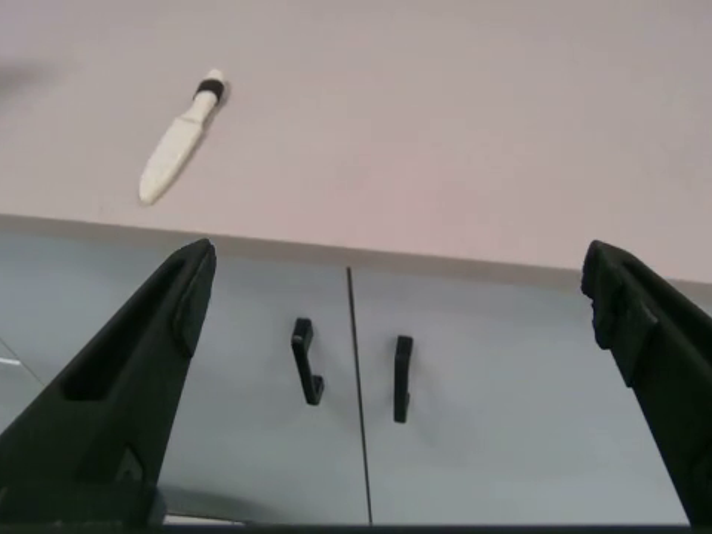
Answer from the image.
In the real scene, the point at [681, 40] and the point at [52, 472] are separated by 24.7 in, point to point.
Looking at the point at [301, 422] and the cabinet doors near [519, 386], the one further back is the point at [301, 422].
The point at [681, 40] is at a depth of 19.3 in.
The picture puts the point at [190, 447] at a depth of 24.3 in.
The estimated depth of the point at [272, 473] from the camera is 24.3 in.
